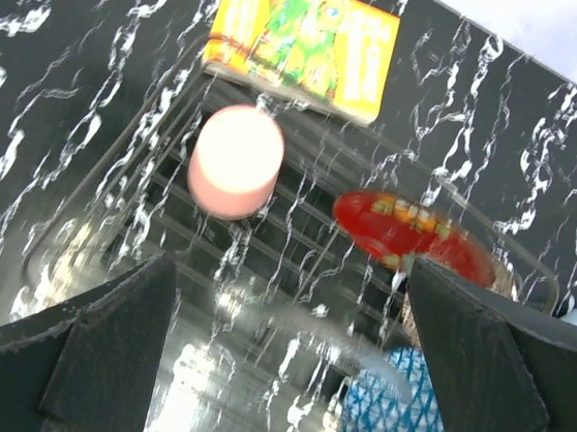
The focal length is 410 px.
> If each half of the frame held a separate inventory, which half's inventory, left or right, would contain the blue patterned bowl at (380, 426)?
Right
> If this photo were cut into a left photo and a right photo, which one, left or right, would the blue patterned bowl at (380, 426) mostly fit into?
Right
